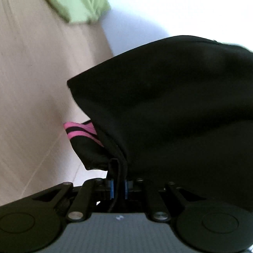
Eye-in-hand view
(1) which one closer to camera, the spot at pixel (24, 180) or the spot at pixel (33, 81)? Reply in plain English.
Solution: Of the spot at pixel (24, 180) and the spot at pixel (33, 81), nearest the camera position is the spot at pixel (24, 180).
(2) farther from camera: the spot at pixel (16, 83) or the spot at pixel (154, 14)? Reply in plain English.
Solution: Of the pair the spot at pixel (16, 83) and the spot at pixel (154, 14), the one farther out is the spot at pixel (154, 14).
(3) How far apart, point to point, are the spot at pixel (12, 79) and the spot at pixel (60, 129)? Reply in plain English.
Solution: The distance of the spot at pixel (12, 79) from the spot at pixel (60, 129) is about 11.9 cm.
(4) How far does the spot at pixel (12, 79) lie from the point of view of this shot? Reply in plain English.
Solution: The distance from the camera to the spot at pixel (12, 79) comes out to 15.1 cm.
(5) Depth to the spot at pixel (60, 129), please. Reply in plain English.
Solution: Seen from the camera, the spot at pixel (60, 129) lies at a depth of 23.4 cm.
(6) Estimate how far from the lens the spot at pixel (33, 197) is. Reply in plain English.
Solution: The spot at pixel (33, 197) is at a depth of 6.3 cm.
